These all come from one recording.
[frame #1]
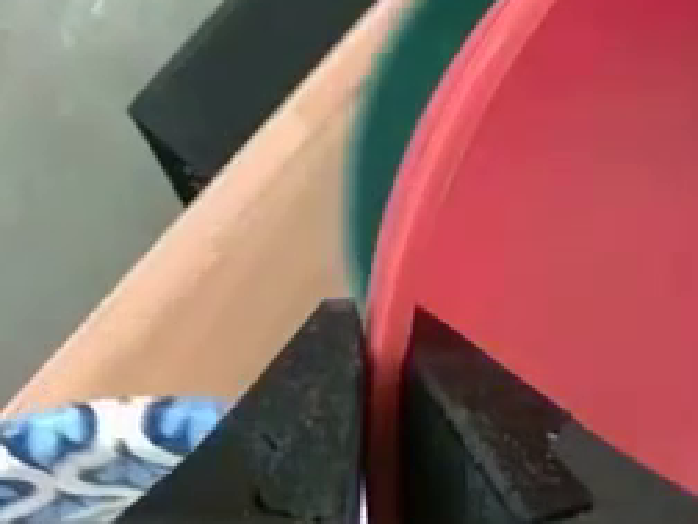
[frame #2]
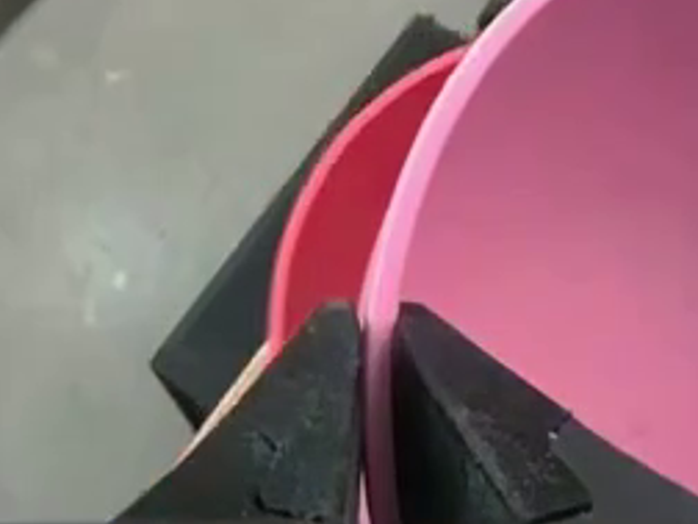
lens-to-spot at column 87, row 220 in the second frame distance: 144 cm
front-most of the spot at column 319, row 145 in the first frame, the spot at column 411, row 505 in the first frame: the spot at column 411, row 505 in the first frame
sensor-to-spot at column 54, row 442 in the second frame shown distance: 132 cm
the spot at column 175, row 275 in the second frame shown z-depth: 139 cm
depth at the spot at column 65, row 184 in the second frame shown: 146 cm
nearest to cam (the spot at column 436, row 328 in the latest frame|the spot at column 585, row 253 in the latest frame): the spot at column 436, row 328 in the latest frame
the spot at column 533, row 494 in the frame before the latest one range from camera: 6 cm
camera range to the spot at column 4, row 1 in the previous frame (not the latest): 129 cm
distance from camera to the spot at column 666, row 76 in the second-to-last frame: 12 cm
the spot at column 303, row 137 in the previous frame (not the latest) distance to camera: 40 cm
